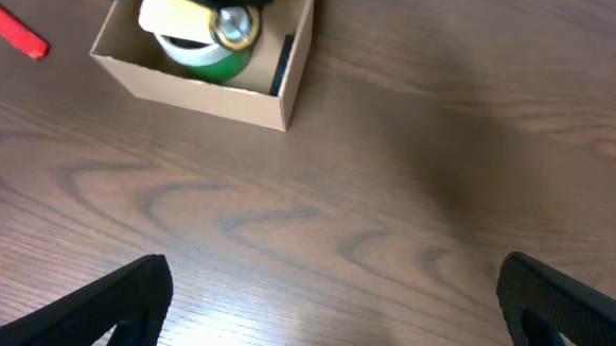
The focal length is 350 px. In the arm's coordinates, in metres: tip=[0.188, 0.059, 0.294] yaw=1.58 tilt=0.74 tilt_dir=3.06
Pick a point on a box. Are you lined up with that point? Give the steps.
Box: pixel (127, 52)
Going straight down, the gripper lands at: (310, 267)
Error right in the image ~ -0.207 m
Error up in the image ~ 0.222 m
Image right, in the arm's axes = (cos(yaw), sin(yaw)) = (cos(1.58), sin(1.58)) = (-0.009, 1.000)
Image up, in the arm's axes = (-sin(yaw), cos(yaw)) = (-1.000, -0.009)
Move = error right * image right + error up * image up = -0.207 * (-0.009, 1.000) + 0.222 * (-1.000, -0.009) = (-0.220, -0.209) m
Target = tip + move = (0.188, 0.059) + (-0.220, -0.209) = (-0.032, -0.150) m
Length of the move = sqrt((-0.220)**2 + (-0.209)**2) = 0.303 m
Lined up (within 0.02 m)? 0.303 >= 0.02, so no
